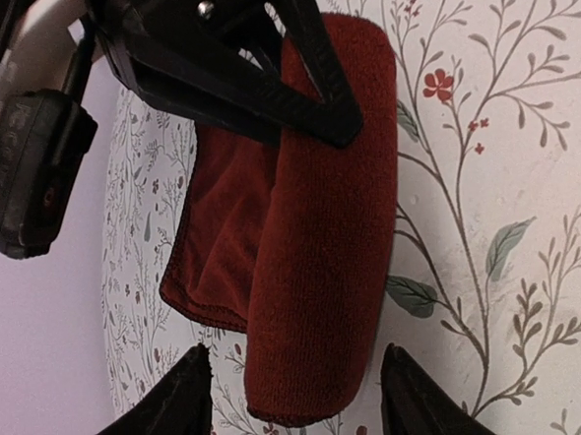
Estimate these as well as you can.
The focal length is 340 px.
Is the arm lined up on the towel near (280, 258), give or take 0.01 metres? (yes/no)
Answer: no
